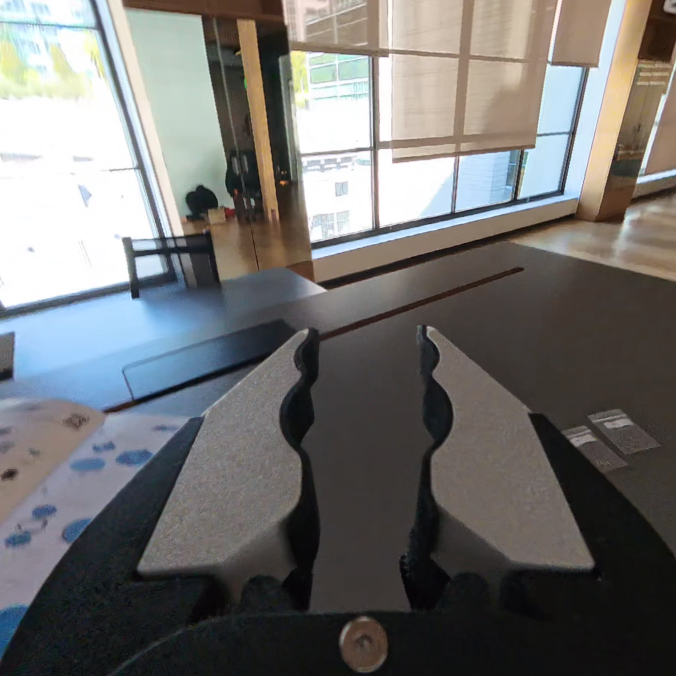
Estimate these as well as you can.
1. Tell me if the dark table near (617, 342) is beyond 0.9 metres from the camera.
nope
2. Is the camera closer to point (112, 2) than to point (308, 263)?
yep
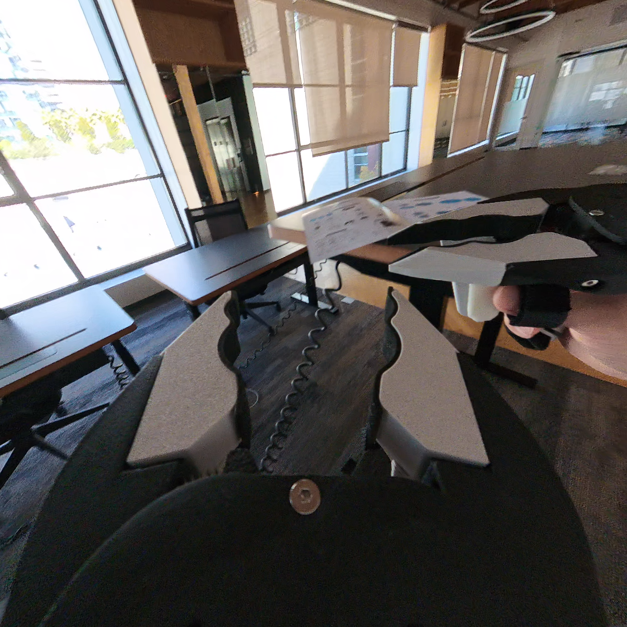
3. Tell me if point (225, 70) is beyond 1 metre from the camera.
yep
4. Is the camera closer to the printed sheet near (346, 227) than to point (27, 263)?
yep
